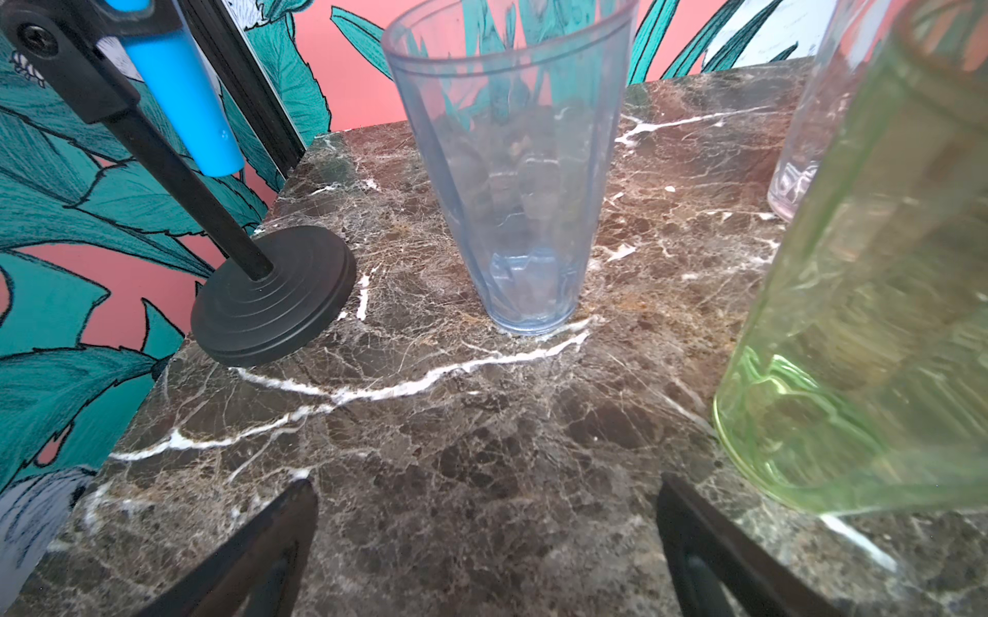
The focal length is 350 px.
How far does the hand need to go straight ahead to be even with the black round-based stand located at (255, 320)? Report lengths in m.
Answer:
Looks like 0.13 m.
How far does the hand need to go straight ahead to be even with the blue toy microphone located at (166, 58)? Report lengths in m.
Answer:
Looks like 0.11 m.
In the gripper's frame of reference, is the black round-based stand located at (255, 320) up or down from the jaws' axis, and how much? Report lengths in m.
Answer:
The gripper should go 0.02 m down.
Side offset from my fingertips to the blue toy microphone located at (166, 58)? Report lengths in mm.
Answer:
136 mm left, roughly.
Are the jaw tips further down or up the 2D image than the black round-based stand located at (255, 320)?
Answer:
The jaw tips are further down in the 2D image.
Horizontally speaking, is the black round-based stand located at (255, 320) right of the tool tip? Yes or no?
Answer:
no
